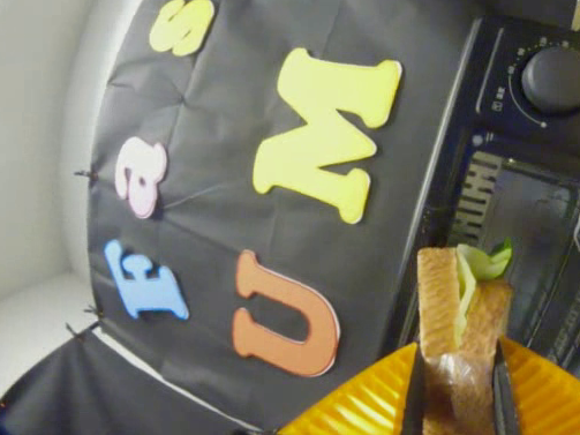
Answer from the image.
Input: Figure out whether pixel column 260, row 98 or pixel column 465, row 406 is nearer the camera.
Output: Pixel column 465, row 406 is nearer.
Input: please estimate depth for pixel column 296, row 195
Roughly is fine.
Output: Approximately 818 mm.
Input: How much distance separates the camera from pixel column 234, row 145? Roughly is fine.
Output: Maybe 918 mm.
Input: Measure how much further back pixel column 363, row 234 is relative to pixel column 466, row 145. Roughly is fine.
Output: 569 mm more distance.
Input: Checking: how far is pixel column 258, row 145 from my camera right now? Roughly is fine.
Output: Close to 877 mm.
